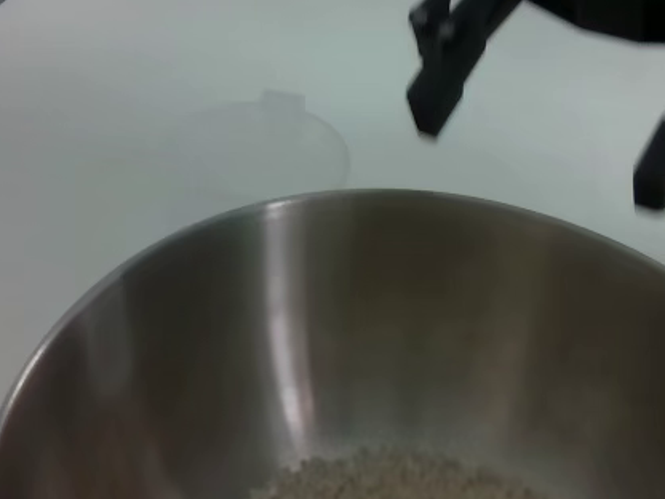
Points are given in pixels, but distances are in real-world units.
1. I'm wondering how far the spot at pixel (x=376, y=183) is from the spot at pixel (x=192, y=423).
19 cm
2. Point to a bowl, then give the depth in centimeters.
(x=296, y=327), 33 cm
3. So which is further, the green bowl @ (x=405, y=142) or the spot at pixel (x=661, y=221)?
Not visible
